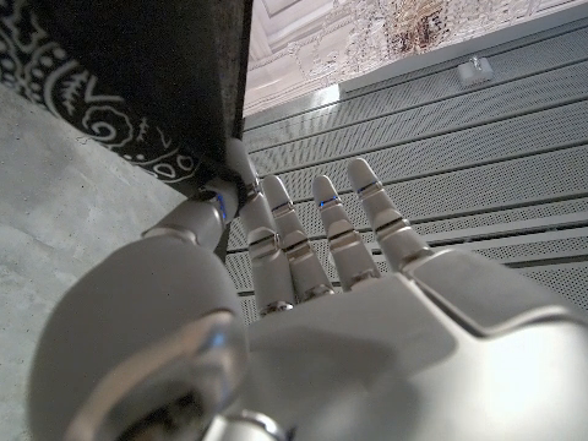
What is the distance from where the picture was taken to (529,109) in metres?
1.191

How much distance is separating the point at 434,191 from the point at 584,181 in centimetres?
45.7

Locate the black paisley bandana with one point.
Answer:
(143, 61)

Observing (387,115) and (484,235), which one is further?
(387,115)

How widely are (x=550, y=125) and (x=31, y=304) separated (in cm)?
176.0

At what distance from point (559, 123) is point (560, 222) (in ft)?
1.381

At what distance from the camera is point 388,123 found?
4.585 feet

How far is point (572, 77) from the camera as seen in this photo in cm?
119.9

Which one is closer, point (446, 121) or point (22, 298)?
point (22, 298)

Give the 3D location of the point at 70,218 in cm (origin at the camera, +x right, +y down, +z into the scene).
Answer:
(-58.8, -0.4, 69.3)

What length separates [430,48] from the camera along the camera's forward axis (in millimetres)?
463

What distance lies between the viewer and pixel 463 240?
3.348ft

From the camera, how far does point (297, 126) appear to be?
5.296 feet

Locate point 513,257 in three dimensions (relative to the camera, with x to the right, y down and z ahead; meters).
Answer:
(0.737, 0.117, 0.945)

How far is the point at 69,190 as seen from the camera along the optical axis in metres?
0.703

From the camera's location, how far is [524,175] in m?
1.064

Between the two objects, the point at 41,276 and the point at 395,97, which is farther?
the point at 395,97

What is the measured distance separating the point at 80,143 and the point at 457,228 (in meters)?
1.271
